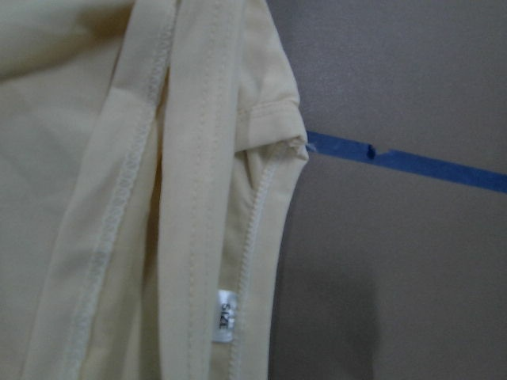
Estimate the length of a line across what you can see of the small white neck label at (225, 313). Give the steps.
True size: about 2.0 cm
Edges: (222, 342), (228, 290)
Size in the image = sqrt((228 - 222)^2 + (342 - 290)^2) = 52 px
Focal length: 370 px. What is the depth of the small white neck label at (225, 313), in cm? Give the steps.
Distance from the camera = focal length * true size / size in the image = 370 * 2.0 / 52 = 14.2 cm
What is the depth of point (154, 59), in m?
0.150
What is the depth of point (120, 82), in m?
0.148
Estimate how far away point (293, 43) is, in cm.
18.3
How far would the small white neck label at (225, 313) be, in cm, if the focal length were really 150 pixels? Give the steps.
Distance from the camera = focal length * true size / size in the image = 150 * 2.0 / 52 = 5.8 cm
